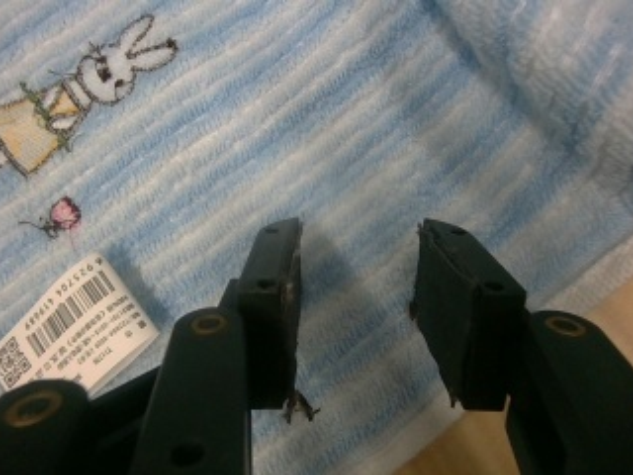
How distant is the striped cloth at (355, 167) from the white barcode label at (70, 323)? Use millimeters. Answer in a sentence.
Answer:
The white barcode label at (70, 323) and the striped cloth at (355, 167) are 86 mm apart.
Looking at this photo, what's the depth of the striped cloth at (355, 167)? Use millimeters. Answer in a sentence.
Answer:
The distance between the lens and the striped cloth at (355, 167) is 117 mm.
How far is it from the small embroidered rabbit at (64, 94) over to the point at (580, 329)? Use millimeters. Answer in a sentence.
Answer:
Going straight from the small embroidered rabbit at (64, 94) to the point at (580, 329) covers 138 mm.
What distance is the small embroidered rabbit at (64, 94) from the camera at? Use millimeters. Answer in a sentence.
Answer:
From the viewpoint of this photo, the small embroidered rabbit at (64, 94) is 122 mm away.
